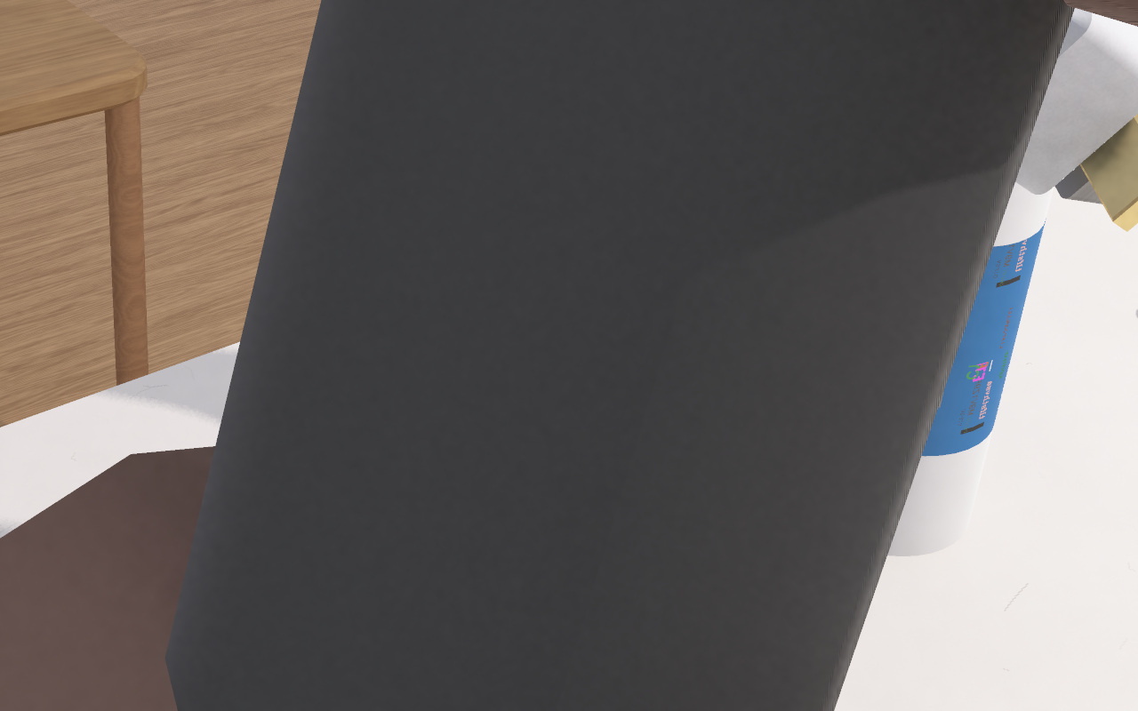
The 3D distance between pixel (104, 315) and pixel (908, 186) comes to 78 in.
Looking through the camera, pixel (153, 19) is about 108 in away.
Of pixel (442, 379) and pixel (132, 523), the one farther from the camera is pixel (132, 523).
